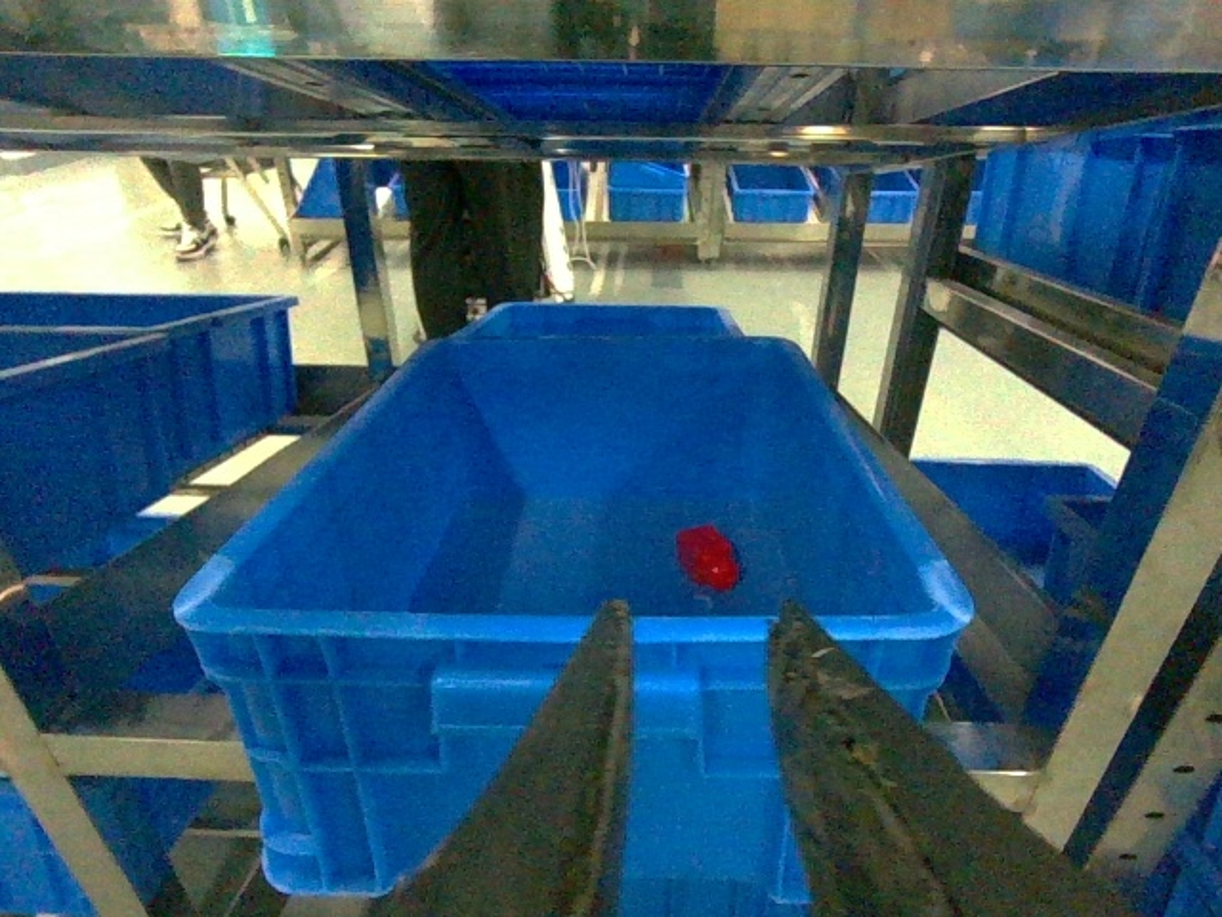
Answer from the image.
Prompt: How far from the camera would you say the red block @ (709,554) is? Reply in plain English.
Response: The range from the camera to the red block @ (709,554) is 60.6 cm.

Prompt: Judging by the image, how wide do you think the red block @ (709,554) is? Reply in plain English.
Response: Side to side, the width of the red block @ (709,554) is about 4.6 cm.

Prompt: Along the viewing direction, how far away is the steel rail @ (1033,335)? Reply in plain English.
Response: The camera's distance to the steel rail @ (1033,335) comes out to 75.8 cm.

